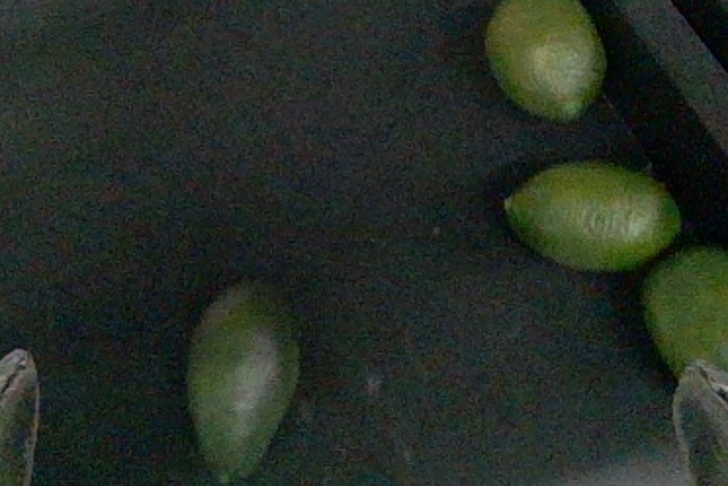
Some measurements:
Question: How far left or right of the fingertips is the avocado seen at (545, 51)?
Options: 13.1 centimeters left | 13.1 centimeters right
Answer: 13.1 centimeters right

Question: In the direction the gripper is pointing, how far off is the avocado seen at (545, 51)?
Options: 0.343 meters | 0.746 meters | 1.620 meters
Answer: 0.343 meters

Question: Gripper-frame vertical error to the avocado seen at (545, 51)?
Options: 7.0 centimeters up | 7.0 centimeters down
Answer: 7.0 centimeters down

